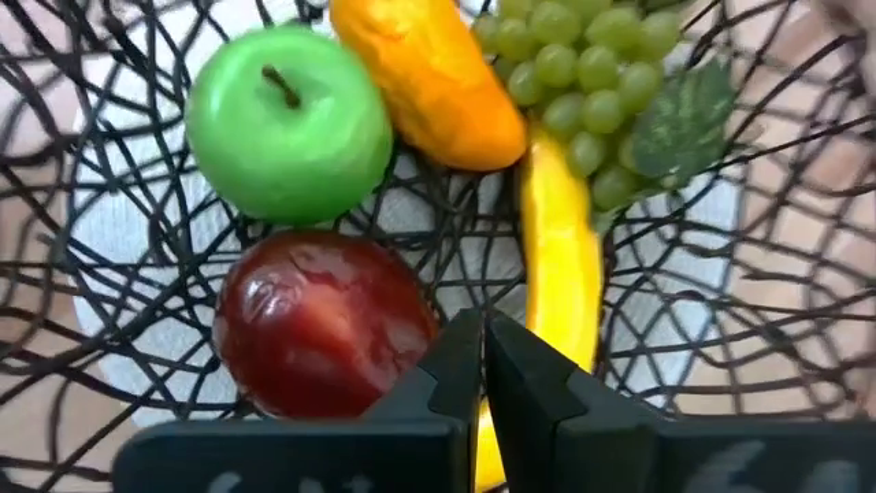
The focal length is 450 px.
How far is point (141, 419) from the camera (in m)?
0.21
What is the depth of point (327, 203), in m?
0.18
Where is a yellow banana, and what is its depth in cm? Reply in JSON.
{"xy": [561, 240], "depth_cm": 20.2}
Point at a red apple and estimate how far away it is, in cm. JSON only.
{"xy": [326, 323], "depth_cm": 14.9}
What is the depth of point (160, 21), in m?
0.23
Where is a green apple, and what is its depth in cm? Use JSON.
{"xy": [288, 121], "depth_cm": 16.3}
